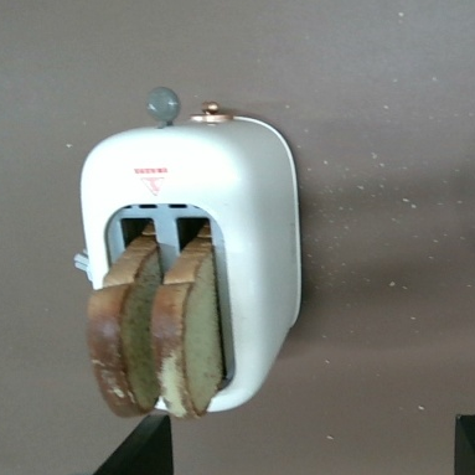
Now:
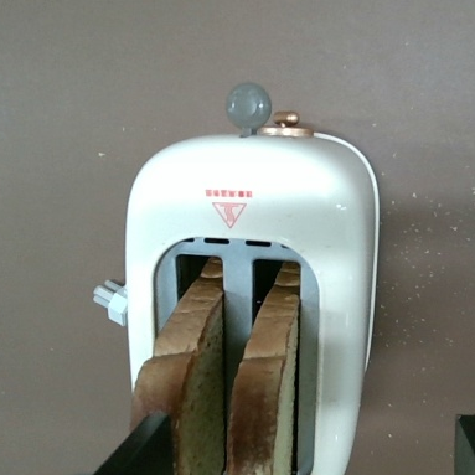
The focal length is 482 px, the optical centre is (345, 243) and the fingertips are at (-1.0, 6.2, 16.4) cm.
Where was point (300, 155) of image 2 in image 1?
[202, 139]
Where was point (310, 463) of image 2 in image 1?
[234, 366]
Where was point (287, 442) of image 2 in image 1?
[210, 348]
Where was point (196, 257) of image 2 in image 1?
[136, 220]
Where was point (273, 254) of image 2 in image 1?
[189, 213]
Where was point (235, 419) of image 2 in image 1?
[154, 321]
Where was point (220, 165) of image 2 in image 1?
[143, 150]
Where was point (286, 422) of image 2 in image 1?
[206, 331]
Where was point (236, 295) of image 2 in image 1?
[167, 246]
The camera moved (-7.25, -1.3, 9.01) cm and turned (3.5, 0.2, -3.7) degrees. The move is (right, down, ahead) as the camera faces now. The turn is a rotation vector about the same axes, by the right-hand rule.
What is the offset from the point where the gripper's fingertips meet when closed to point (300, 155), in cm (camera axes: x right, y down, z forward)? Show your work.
Same point in image 1: (202, 139)
Lens distortion: small
Corrected for the turn = (202, 139) rotated by (-3.5, -0.2, 3.7) degrees = (208, 160)
Shift in x = 208 − 300 = -92 px
Pixels from centre = 208 − 345 = -137 px
Depth = (focal length × move right − pixels from centre × move ahead) ÷ shift = (482 × (-7.25) − (-137) × 9.01) ÷ (-92) = (-3494.5 − (-1234.37)) ÷ (-92) = -2260.13 ÷ (-92) = 24.6 cm
Right of the camera = (x − centre x) × depth ÷ focal length = (300 − 345) × 24.6 ÷ 482 = -2.3 cm
Down from the camera = (y − centre y) × depth ÷ focal length = (155 − 243) × 24.6 ÷ 482 = -4.5 cm
Offset = (right, down, depth) − fingertips = (-2.3, -4.5, 24.6) − (-1.0, 6.2, 16.4) = (-1.3, -10.7, 8.2) cm
Between the fingers? no
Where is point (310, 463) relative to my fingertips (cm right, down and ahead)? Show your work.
Same point in image 1: (234, 366)
Lens distortion: small
Corrected for the turn = (234, 366) rotated by (-3.5, -0.2, 3.7) degrees = (221, 390)
Shift in x = 221 − 310 = -89 px
Pixels from centre = 221 − 345 = -124 px
Depth = (focal length × move right − pixels from centre × move ahead) ÷ shift = (482 × (-7.25) − (-124) × 9.01) ÷ (-89) = (-3494.5 − (-1117.24)) ÷ (-89) = -2377.26 ÷ (-89) = 26.7 cm
Right of the camera = (x − centre x) × depth ÷ focal length = (310 − 345) × 26.7 ÷ 482 = -1.9 cm
Down from the camera = (y − centre y) × depth ÷ focal length = (463 − 243) × 26.7 ÷ 482 = 12.2 cm
Offset = (right, down, depth) − fingertips = (-1.9, 12.2, 26.7) − (-1.0, 6.2, 16.4) = (-0.9, 6.0, 10.3) cm
Between the fingers? no
